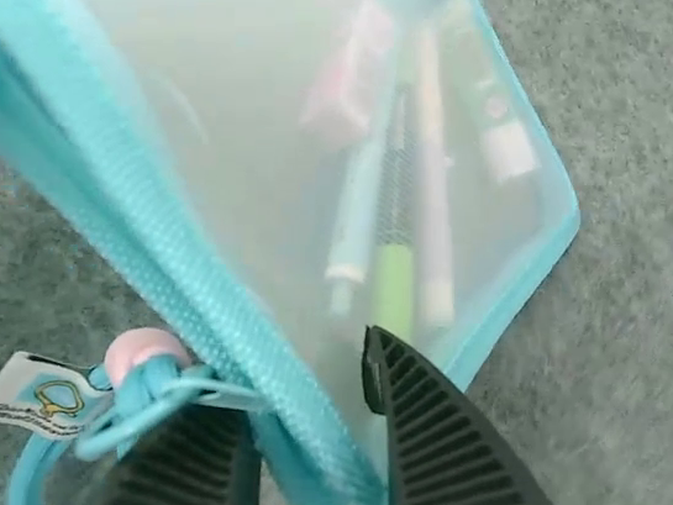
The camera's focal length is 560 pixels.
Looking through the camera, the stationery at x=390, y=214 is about 0.21 metres away.
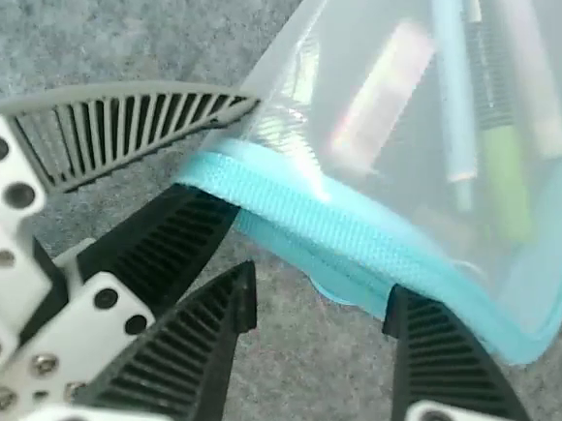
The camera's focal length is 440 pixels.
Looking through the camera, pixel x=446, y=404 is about 0.08 metres away.
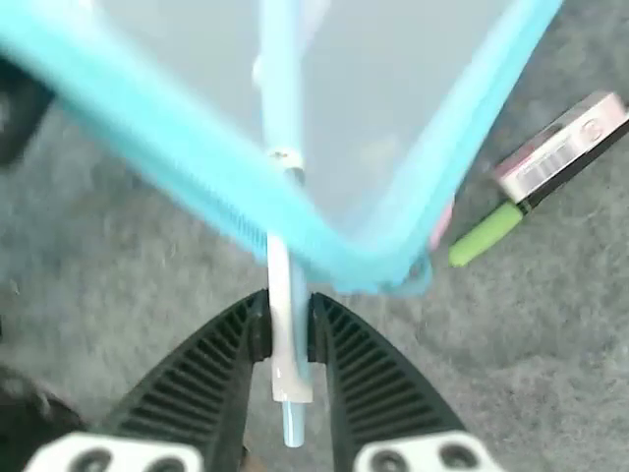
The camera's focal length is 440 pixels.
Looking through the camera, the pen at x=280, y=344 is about 0.13 metres away.
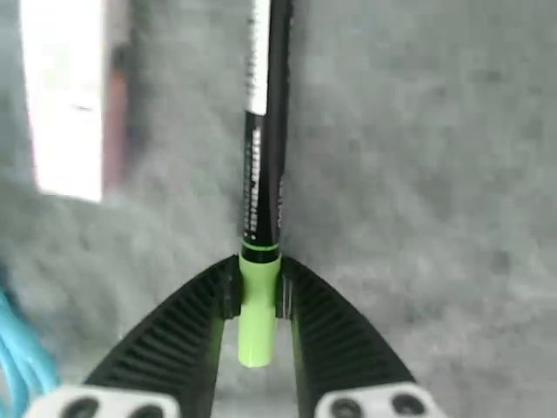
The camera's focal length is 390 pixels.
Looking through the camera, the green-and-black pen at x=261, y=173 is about 0.10 metres away.
